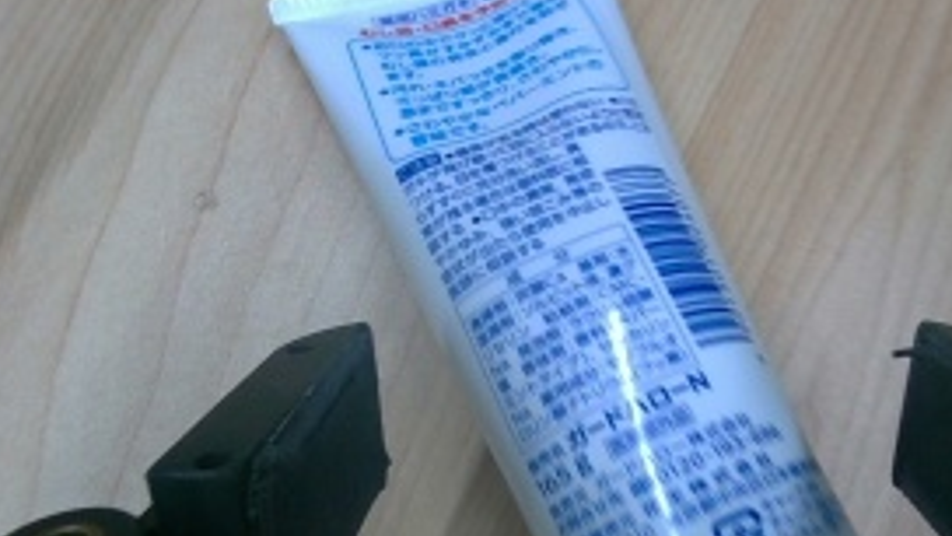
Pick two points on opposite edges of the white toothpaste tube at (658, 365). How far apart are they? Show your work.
Actual size: about 3.9 cm
Edges: (496, 447), (746, 321)
Size in the image = sqrt((746 - 496)^2 + (447 - 321)^2) = 280 px
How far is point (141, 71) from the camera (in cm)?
13.9
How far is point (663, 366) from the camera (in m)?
0.099
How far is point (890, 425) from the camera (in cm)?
13.3
